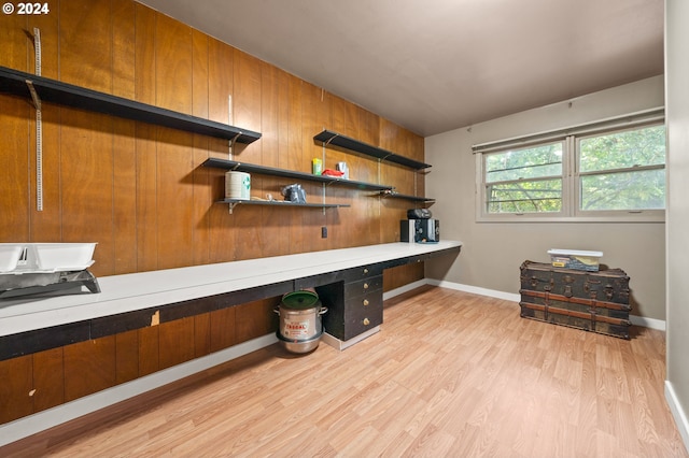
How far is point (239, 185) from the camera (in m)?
1.84
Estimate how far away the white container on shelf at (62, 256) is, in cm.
107.0
